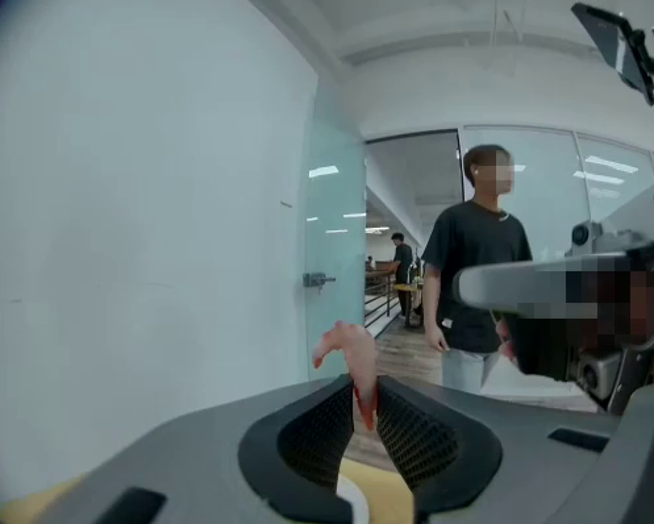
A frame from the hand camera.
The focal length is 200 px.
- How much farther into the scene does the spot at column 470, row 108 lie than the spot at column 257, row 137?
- 40 cm
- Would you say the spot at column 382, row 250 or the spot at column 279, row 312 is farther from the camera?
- the spot at column 382, row 250
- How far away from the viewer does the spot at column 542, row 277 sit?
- 6 cm
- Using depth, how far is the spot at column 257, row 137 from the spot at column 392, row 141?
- 145 cm
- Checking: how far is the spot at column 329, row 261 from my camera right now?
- 131 cm
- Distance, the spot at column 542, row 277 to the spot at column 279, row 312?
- 106 cm
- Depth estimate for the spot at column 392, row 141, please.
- 176 cm
